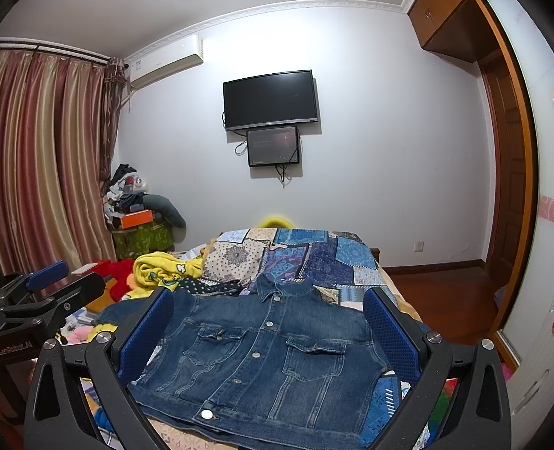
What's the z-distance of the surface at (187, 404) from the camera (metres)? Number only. 0.249
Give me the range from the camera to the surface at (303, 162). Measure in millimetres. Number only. 1672
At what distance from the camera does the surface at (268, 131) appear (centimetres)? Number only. 157.9
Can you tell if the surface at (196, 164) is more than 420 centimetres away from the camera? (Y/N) N.
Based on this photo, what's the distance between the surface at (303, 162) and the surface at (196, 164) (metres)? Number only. 0.902
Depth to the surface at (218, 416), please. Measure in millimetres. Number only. 222
